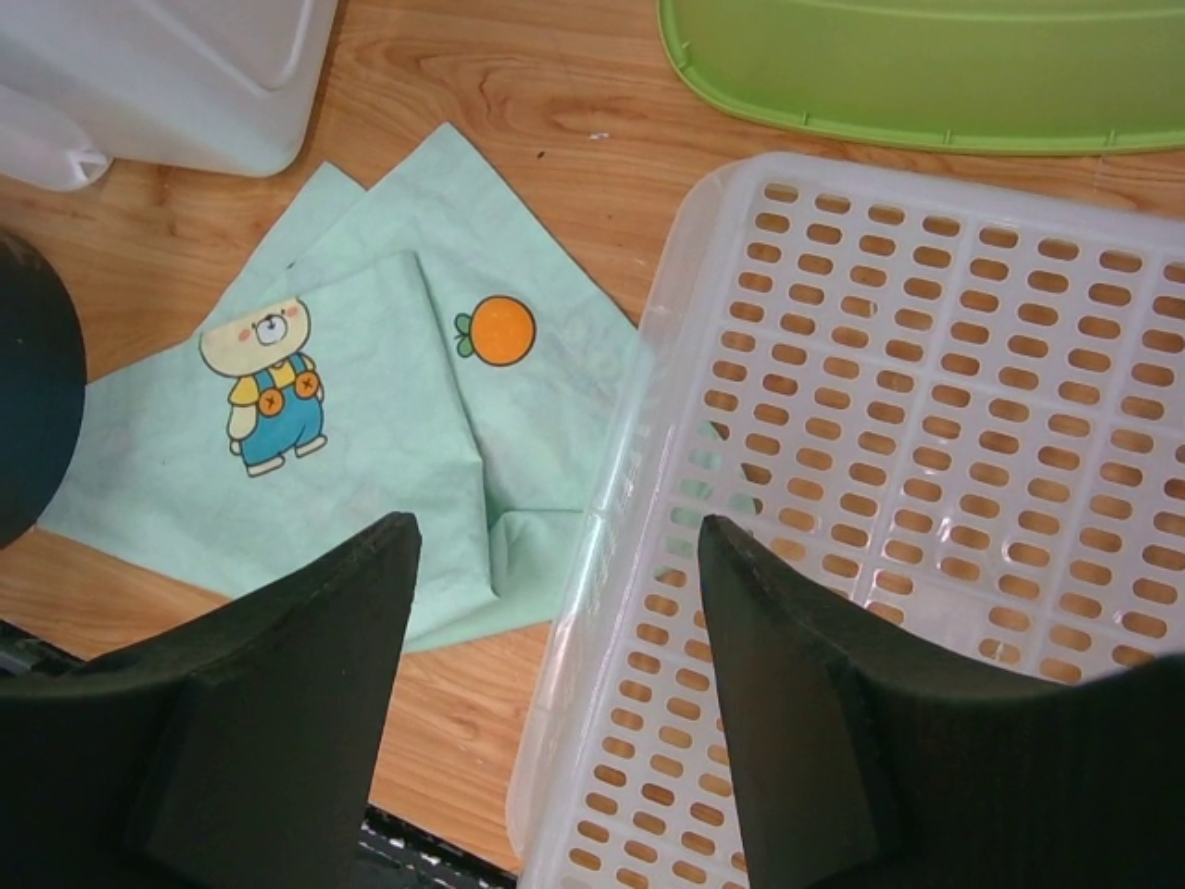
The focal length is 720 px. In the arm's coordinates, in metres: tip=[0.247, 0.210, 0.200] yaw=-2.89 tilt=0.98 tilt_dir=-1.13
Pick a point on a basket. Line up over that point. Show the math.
Basket: at (926, 465)
Spot straight below the gripper: (638, 522)
Offset right in the picture ≈ 0.086 m
Offset up in the picture ≈ 0.017 m
Picture right, in the arm's axes = (cos(yaw), sin(yaw)) = (cos(-2.89), sin(-2.89)) = (-0.969, -0.249)
Picture up, in the arm's axes = (-sin(yaw), cos(yaw)) = (0.249, -0.969)
Move = offset right × picture right + offset up × picture up = 0.086 × (-0.969, -0.249) + 0.017 × (0.249, -0.969) = (-0.079, -0.038) m
New position = tip + move = (0.247, 0.210) + (-0.079, -0.038) = (0.168, 0.172) m
Distance to move = √((-0.079)² + (-0.038)²) = 0.088 m
Lined up before moving (within 0.02 m)? 0.088 ≥ 0.02, so no
